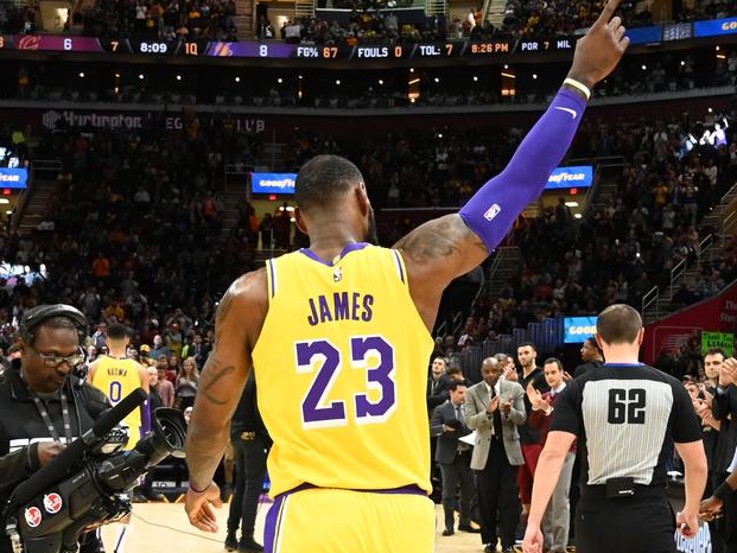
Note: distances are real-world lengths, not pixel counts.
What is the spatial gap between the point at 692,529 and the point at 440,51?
32.0 metres

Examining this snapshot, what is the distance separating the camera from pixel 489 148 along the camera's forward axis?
114 feet

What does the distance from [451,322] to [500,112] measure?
39.2 ft

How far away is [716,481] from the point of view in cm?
806

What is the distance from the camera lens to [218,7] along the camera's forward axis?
39.0m

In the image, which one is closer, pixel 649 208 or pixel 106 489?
pixel 106 489

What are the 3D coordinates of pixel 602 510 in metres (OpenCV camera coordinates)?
(1.15, 1.15, 5.50)

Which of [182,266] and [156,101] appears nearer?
[182,266]

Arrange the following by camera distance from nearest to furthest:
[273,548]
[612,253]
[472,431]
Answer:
1. [273,548]
2. [472,431]
3. [612,253]

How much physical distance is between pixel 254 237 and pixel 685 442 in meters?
26.7

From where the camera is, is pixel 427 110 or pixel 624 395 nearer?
pixel 624 395

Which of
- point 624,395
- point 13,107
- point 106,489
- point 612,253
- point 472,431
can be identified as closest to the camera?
point 106,489

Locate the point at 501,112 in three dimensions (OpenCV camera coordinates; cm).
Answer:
(437, -541, 3669)

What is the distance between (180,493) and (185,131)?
21.1 metres

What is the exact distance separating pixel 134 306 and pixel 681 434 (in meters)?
22.3

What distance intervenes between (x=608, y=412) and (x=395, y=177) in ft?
93.3

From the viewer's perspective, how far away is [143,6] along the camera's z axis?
3802 centimetres

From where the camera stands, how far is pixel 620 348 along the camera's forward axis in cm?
563

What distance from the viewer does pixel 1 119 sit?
1439 inches

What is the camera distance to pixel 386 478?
2.99 metres

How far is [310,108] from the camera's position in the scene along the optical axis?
37.4m

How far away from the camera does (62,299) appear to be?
26.9 meters

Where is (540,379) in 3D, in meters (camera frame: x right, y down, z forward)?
(1.69, 1.01, 10.93)
